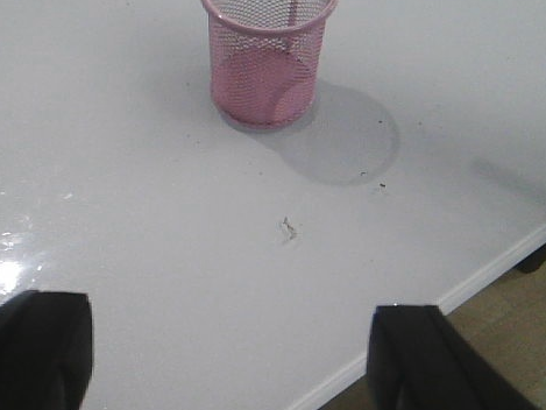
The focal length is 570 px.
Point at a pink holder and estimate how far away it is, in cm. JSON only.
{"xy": [269, 1], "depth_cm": 40.5}
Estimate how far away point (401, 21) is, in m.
0.480
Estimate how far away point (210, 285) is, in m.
0.366
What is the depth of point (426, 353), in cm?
9.4
